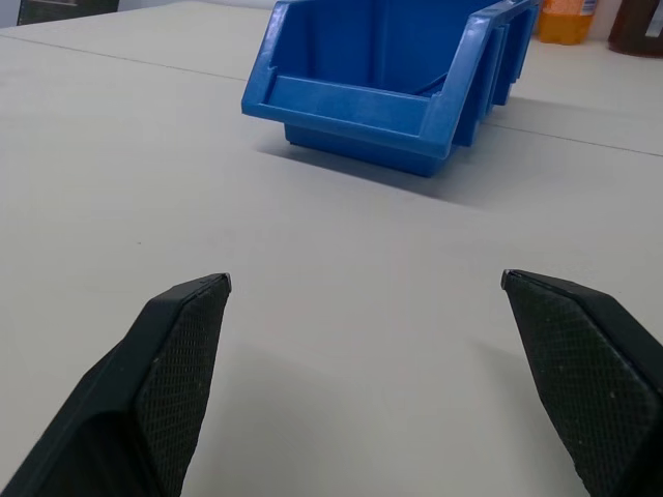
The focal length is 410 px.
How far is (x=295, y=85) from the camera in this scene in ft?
0.72

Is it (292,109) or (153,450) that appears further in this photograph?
(292,109)

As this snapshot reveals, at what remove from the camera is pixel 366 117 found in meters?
0.20

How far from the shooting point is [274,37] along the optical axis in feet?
0.73

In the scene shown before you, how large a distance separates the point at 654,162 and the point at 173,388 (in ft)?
0.97

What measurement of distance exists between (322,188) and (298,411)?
133 millimetres

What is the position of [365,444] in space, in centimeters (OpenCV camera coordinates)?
(1.0, 5.0, 10.3)

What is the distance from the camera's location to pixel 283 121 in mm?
226

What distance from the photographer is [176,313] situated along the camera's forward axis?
0.238 ft

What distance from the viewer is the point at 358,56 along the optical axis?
29.8 cm

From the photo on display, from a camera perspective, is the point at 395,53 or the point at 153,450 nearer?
the point at 153,450

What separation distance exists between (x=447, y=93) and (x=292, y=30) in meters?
0.10

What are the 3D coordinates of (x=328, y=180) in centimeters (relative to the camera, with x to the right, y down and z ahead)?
(0.1, -3.8, 22.3)

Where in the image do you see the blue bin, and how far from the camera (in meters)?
[388, 79], 0.330 meters

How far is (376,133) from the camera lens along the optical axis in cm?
19.9

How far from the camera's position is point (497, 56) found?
0.21 m

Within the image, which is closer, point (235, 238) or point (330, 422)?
point (330, 422)

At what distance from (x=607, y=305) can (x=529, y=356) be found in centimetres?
2.4
